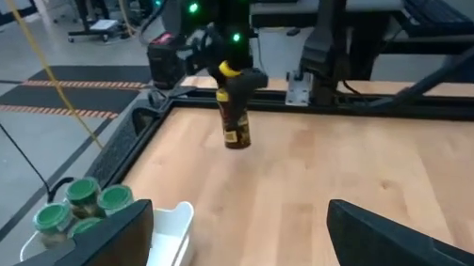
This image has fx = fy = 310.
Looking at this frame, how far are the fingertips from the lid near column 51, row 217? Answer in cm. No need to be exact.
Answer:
34 centimetres
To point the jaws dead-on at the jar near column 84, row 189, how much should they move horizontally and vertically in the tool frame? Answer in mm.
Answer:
Left 181 millimetres, then down 114 millimetres
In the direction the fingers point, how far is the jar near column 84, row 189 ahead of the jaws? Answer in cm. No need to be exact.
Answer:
27 centimetres
